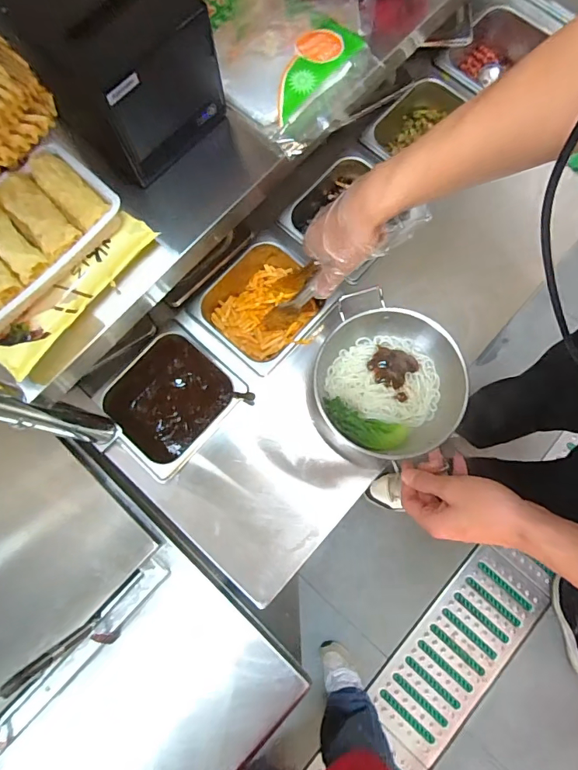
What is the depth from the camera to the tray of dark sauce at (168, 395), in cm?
64.6
